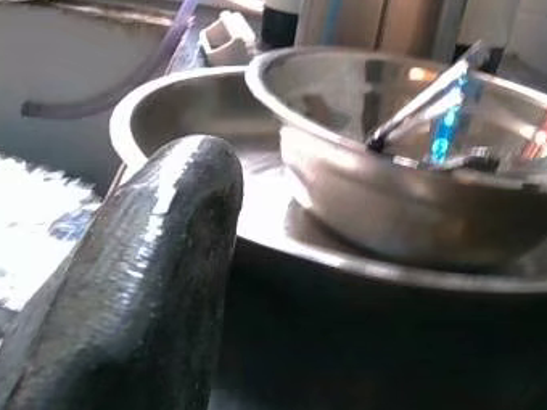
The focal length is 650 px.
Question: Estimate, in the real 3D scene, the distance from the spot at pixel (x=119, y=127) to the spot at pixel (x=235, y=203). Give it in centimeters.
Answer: That's roughly 15 cm.

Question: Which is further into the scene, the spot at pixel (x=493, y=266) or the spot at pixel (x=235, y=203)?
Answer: The spot at pixel (x=493, y=266) is further.

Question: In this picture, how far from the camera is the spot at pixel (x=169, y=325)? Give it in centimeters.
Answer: Somewhere near 6 cm.

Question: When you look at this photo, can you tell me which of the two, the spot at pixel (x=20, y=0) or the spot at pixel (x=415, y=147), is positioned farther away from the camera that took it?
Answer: The spot at pixel (x=20, y=0) is further.

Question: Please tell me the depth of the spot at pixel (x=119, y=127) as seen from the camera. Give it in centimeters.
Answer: It's 23 cm away.

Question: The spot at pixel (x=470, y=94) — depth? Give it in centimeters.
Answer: Close to 26 cm.

